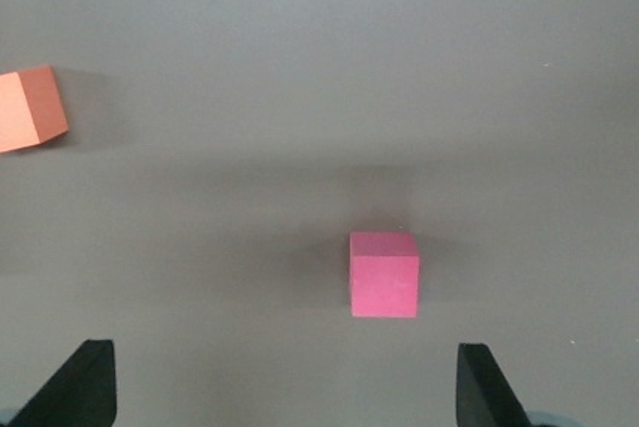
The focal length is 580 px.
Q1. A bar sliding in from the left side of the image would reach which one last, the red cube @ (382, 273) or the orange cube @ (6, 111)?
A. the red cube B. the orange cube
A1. A

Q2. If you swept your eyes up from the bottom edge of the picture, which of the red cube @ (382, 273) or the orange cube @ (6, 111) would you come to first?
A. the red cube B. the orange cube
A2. A

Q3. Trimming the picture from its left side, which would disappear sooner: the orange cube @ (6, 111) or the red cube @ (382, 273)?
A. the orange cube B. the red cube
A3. A

